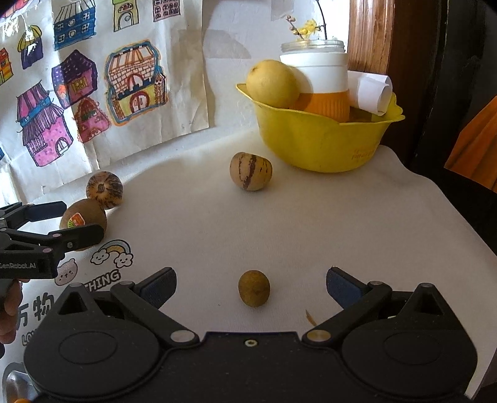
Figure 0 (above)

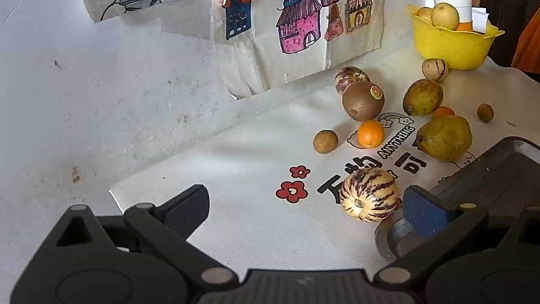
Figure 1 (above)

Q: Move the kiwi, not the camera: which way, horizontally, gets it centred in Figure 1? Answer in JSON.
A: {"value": "left"}
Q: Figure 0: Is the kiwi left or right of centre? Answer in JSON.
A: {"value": "left"}
